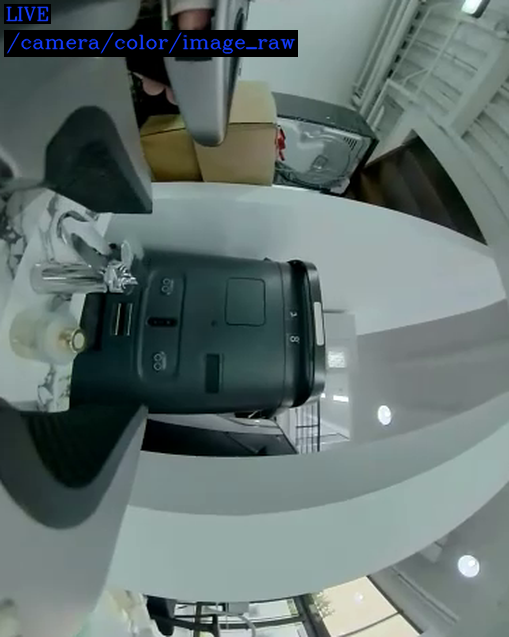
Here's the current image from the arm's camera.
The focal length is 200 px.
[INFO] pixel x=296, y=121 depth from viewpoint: 97.7 centimeters
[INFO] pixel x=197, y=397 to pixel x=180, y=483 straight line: 28.2 centimeters
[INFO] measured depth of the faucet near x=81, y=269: 20.5 centimeters
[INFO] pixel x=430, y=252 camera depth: 87.2 centimeters
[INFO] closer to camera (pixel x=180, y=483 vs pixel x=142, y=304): pixel x=180, y=483
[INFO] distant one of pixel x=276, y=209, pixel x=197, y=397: pixel x=276, y=209
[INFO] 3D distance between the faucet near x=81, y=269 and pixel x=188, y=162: 61.2 centimeters
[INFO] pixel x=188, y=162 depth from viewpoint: 58.7 centimeters
